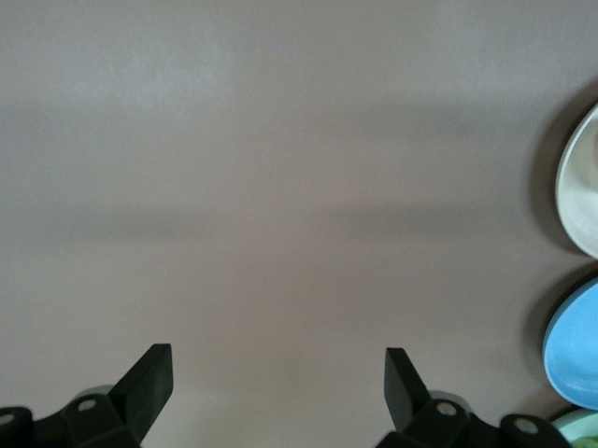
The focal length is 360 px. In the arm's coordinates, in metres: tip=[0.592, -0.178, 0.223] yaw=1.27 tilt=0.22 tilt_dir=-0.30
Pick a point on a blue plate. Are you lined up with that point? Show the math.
Blue plate: pixel (572, 333)
Going straight down, the gripper lands at: (291, 223)
Error right in the image ≈ 0.313 m
Error up in the image ≈ -0.133 m
Image right, in the arm's axes = (cos(yaw), sin(yaw)) = (cos(1.27), sin(1.27)) = (0.296, 0.955)
Image up, in the arm's axes = (-sin(yaw), cos(yaw)) = (-0.955, 0.296)
Move = error right × image right + error up × image up = 0.313 × (0.296, 0.955) + (-0.133) × (-0.955, 0.296) = (0.220, 0.260) m
Goal = tip + move = (0.592, -0.178) + (0.220, 0.260) = (0.812, 0.082) m
Length of the move = √(0.220² + 0.260²) = 0.341 m
Lined up (within 0.02 m)? 0.341 ≥ 0.02, so no
